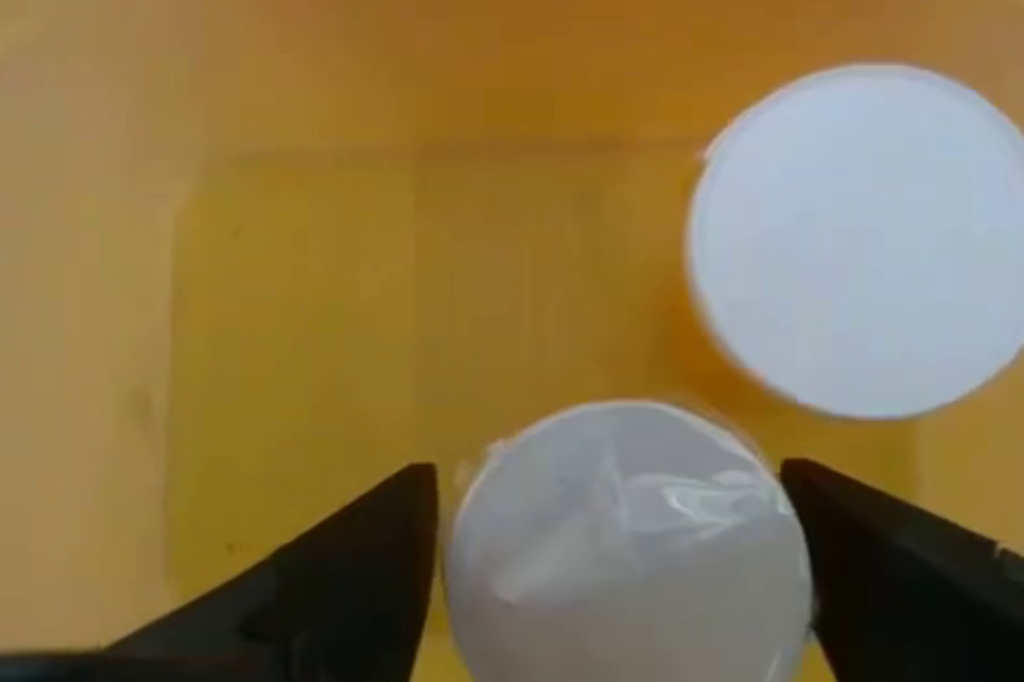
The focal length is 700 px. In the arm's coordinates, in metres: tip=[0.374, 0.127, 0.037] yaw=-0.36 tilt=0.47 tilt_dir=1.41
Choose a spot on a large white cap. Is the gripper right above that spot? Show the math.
Large white cap: at (874, 221)
Spot straight below the gripper: (617, 493)
Error right in the picture ≈ 0.032 m
Error up in the picture ≈ 0.034 m
Picture right, in the arm's axes = (cos(yaw), sin(yaw)) = (cos(-0.36), sin(-0.36)) = (0.936, -0.352)
Picture up, in the arm's axes = (-sin(yaw), cos(yaw)) = (0.352, 0.936)
Move = error right × picture right + error up × picture up = 0.032 × (0.936, -0.352) + 0.034 × (0.352, 0.936) = (0.042, 0.021) m
Target = tip + move = (0.374, 0.127) + (0.042, 0.021) = (0.416, 0.148) m
Length of the move = √(0.042² + 0.021²) = 0.047 m
Lined up (within 0.02 m)? 0.047 ≥ 0.02, so no
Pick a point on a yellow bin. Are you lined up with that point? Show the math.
Yellow bin: at (271, 216)
Spot straight below the gripper: (617, 493)
Error right in the picture ≈ -0.079 m
Error up in the picture ≈ 0.059 m
Picture right, in the arm's axes = (cos(yaw), sin(yaw)) = (cos(-0.36), sin(-0.36)) = (0.936, -0.352)
Picture up, in the arm's axes = (-sin(yaw), cos(yaw)) = (0.352, 0.936)
Move = error right × picture right + error up × picture up = -0.079 × (0.936, -0.352) + 0.059 × (0.352, 0.936) = (-0.053, 0.083) m
Target = tip + move = (0.374, 0.127) + (-0.053, 0.083) = (0.321, 0.210) m
Length of the move = √((-0.053)² + 0.083²) = 0.098 m
Lined up (within 0.02 m)? 0.098 ≥ 0.02, so no
